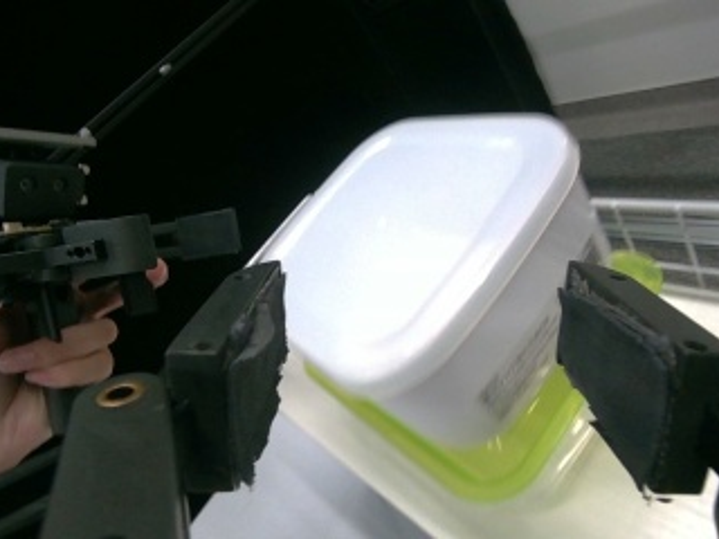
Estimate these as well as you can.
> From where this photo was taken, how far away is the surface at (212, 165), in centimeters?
around 118.9 centimeters
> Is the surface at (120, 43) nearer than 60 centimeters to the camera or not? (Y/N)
N
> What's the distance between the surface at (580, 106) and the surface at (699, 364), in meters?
around 2.054 meters
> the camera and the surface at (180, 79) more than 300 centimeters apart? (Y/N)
N
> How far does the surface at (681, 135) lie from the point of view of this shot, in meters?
around 1.498 meters
